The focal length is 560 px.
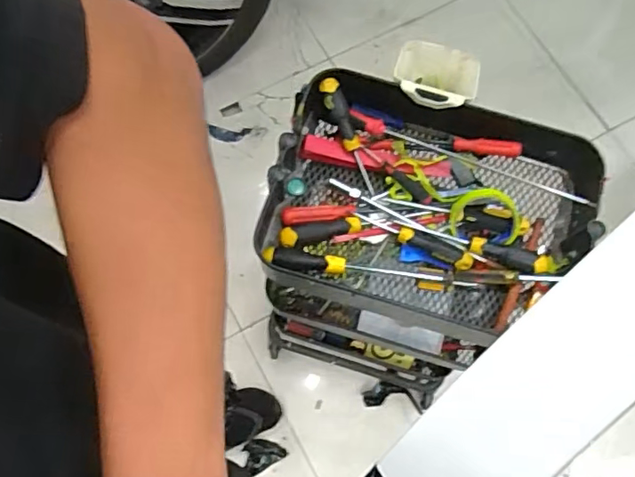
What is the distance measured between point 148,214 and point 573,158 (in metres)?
0.721

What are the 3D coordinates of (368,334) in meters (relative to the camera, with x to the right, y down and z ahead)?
(0.087, 0.162, 0.944)

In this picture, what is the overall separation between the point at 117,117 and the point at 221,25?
54.84 inches

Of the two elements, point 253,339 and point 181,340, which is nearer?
point 181,340

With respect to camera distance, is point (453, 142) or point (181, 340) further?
point (453, 142)

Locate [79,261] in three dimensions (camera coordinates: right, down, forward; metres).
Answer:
(-0.100, 0.010, 0.234)

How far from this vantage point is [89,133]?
0.235 meters

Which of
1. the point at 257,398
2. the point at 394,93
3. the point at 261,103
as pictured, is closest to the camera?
the point at 394,93

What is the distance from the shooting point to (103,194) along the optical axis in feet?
0.775

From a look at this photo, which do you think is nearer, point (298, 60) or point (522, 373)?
point (522, 373)

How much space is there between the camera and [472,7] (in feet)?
5.891

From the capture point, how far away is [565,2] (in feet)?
5.997

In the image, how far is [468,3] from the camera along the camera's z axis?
5.903ft

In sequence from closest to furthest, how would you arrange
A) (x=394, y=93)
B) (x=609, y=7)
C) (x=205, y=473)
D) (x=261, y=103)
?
(x=205, y=473) < (x=394, y=93) < (x=261, y=103) < (x=609, y=7)

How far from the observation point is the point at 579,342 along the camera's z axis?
0.237 metres

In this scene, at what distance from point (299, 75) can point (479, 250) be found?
107.3cm

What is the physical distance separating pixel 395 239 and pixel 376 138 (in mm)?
154

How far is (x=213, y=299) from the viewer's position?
0.824 ft

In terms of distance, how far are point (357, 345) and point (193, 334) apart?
1.032 metres

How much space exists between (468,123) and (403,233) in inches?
7.32

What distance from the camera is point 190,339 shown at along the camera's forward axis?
0.793 ft

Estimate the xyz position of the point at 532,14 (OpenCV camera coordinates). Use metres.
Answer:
(0.713, -0.743, 1.849)

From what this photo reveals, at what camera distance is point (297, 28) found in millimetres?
1669
